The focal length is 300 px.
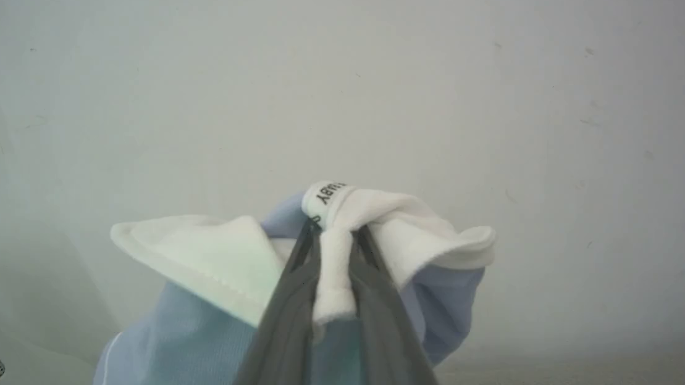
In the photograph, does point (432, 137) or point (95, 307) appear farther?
point (95, 307)

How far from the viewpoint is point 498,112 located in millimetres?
429

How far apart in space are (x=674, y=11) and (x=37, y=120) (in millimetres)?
1027

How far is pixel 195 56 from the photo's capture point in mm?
476

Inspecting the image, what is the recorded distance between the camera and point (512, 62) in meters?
0.409

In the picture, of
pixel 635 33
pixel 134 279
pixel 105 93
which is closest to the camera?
pixel 635 33

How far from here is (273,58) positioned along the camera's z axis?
0.458 metres

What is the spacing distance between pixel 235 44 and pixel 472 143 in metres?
0.384

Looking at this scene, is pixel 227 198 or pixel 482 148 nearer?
pixel 482 148

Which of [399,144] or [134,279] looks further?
[134,279]

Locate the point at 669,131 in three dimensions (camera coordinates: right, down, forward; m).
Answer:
(0.458, -0.086, 0.398)

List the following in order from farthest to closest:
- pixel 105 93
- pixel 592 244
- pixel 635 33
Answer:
pixel 105 93 > pixel 592 244 > pixel 635 33

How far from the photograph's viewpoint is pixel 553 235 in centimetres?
46.2

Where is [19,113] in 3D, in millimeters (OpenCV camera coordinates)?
(-619, -152, 559)

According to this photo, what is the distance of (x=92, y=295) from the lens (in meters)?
0.650

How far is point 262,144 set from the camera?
49.7 cm

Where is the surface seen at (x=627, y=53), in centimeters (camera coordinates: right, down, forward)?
(37.8, -18.5, 38.4)

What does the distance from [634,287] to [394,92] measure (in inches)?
19.71

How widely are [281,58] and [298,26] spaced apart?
0.167 ft

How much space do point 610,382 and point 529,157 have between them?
0.315 m

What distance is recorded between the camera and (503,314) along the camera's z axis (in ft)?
1.686

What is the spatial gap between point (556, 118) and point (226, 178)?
518 millimetres

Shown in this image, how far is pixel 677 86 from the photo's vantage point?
38.3 centimetres
